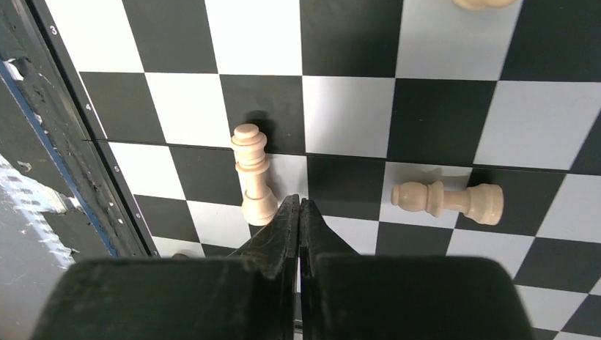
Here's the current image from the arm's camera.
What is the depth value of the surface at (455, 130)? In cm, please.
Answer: 12.4
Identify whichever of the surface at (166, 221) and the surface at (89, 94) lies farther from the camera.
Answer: surface at (166, 221)
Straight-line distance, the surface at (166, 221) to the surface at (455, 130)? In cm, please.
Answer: 16.8
